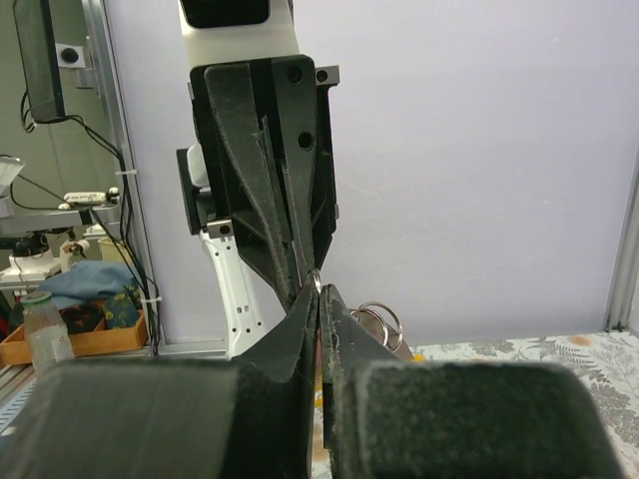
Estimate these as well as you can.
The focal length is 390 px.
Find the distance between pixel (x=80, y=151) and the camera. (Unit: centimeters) 223.1 centimeters
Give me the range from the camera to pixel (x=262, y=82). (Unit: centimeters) 19.5 centimeters
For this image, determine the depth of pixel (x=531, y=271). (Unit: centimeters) 84.3 centimeters
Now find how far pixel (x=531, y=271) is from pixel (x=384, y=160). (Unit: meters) 0.410 meters
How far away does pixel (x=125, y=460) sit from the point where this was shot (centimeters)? 2.9 centimeters
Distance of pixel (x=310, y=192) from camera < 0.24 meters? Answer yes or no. yes
